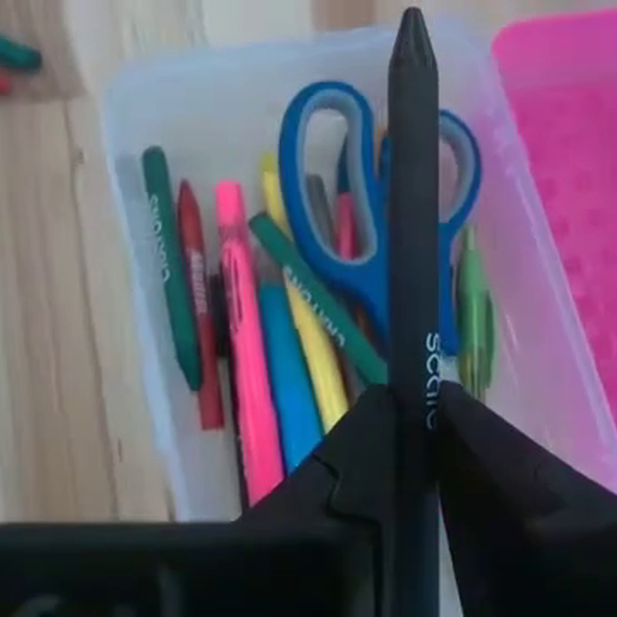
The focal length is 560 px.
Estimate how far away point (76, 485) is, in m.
0.18
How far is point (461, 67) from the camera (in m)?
0.20
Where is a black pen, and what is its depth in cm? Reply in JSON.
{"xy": [412, 71], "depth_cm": 10.3}
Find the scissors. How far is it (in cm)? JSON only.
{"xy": [355, 275], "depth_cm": 18.0}
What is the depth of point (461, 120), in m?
0.20
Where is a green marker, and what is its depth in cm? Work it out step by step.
Location: (156, 173)
Edges: (152, 147), (194, 389)
Size in pixels = √((194 - 152)² + (389 - 147)²) = 246 px
Actual size ≈ 8.3 cm
Distance from the camera = focal length × actual size / size in pixels = 560 × 8.3 / 246 = 18.9 cm
